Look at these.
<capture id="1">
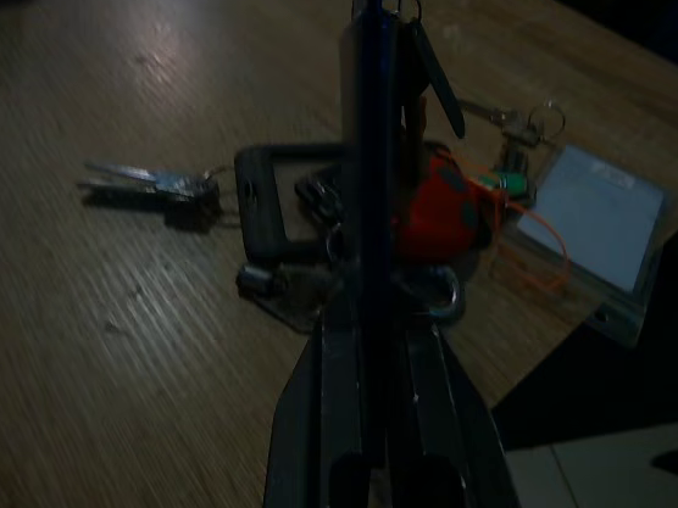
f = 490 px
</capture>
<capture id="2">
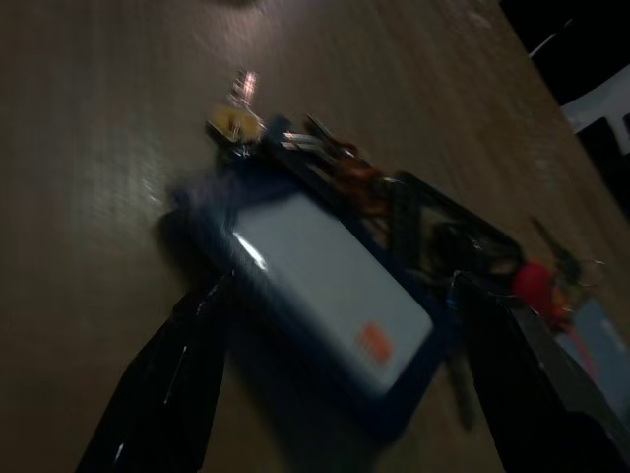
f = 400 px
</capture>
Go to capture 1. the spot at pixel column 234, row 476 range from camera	15.1 centimetres
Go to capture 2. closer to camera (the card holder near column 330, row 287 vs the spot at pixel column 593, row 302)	the card holder near column 330, row 287
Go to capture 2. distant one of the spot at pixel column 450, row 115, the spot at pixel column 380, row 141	the spot at pixel column 450, row 115
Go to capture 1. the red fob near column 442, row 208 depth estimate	19.3 centimetres
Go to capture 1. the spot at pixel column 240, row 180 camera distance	21.2 centimetres
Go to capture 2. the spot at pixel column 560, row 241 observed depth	29.2 centimetres
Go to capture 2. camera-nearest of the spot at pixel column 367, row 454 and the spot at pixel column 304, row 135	the spot at pixel column 367, row 454
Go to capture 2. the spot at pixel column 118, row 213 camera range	13.1 centimetres
